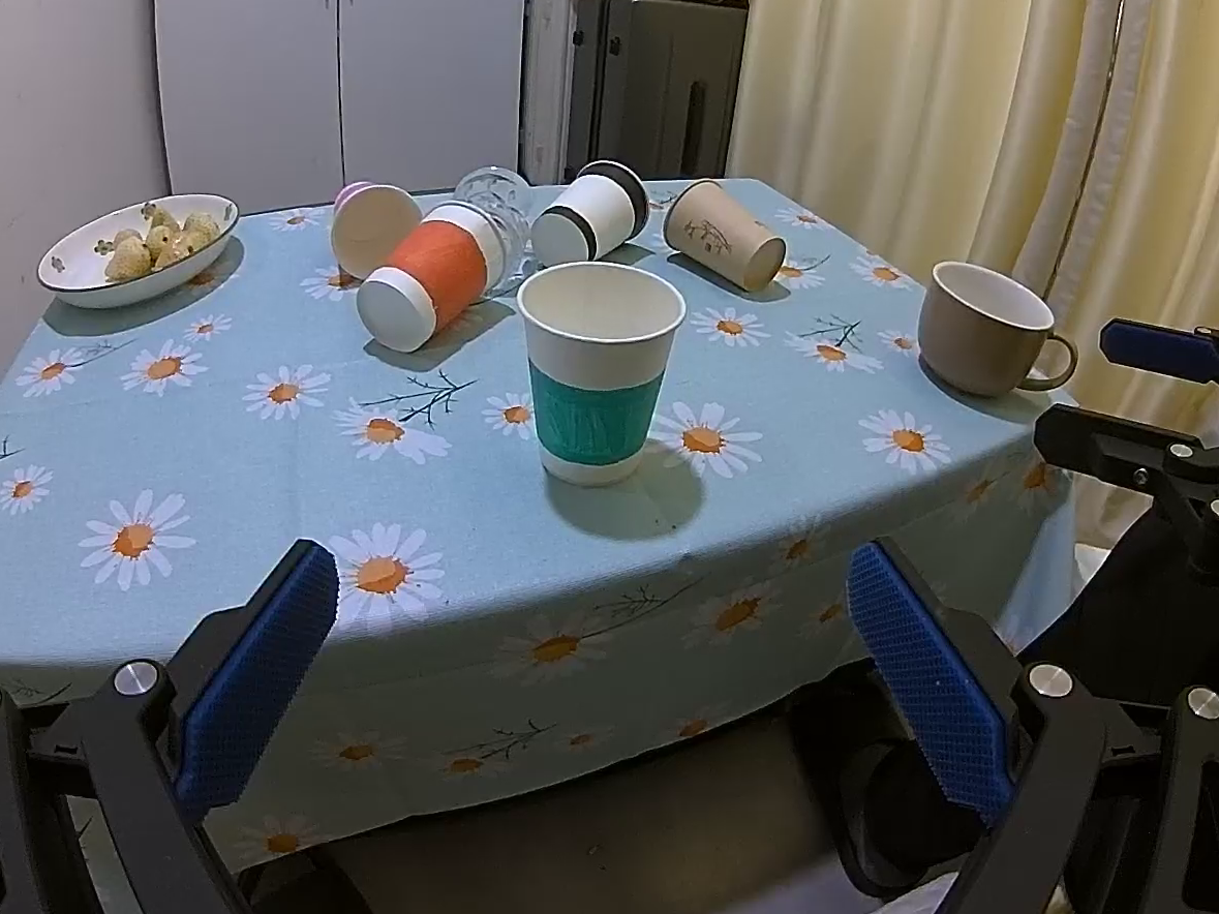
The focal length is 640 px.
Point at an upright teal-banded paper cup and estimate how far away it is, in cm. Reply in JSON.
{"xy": [600, 371], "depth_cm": 26.5}
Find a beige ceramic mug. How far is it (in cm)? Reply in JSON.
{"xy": [984, 330], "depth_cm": 36.7}
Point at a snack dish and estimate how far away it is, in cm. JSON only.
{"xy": [134, 252], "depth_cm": 42.7}
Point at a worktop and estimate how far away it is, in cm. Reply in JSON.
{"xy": [202, 464], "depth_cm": 29.2}
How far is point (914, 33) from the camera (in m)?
0.97
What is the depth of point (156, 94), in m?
1.29
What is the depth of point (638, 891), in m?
0.44
